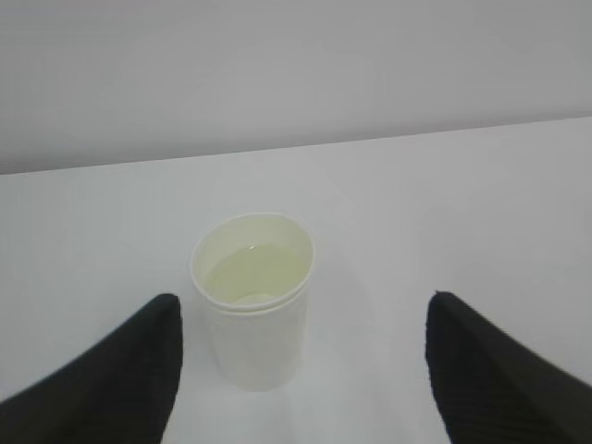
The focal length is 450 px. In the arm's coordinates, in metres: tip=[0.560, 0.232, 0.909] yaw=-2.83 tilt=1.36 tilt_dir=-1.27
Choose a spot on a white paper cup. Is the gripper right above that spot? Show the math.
White paper cup: pixel (255, 337)
Going straight down, the gripper lands: below the picture
Error right in the picture ≈ -0.020 m
Error up in the picture ≈ 0.076 m
Picture right, in the arm's axes = (cos(yaw), sin(yaw)) = (cos(-2.83), sin(-2.83)) = (-0.952, -0.307)
Picture up, in the arm's axes = (-sin(yaw), cos(yaw)) = (0.307, -0.952)
Move = error right * picture right + error up * picture up = -0.020 * (-0.952, -0.307) + 0.076 * (0.307, -0.952) = (0.042, -0.066) m
Target = tip + move = (0.560, 0.232) + (0.042, -0.066) = (0.602, 0.166) m
Length of the move = sqrt(0.042^2 + (-0.066)^2) = 0.078 m
Lined up (within 0.02 m)? 0.078 >= 0.02, so no
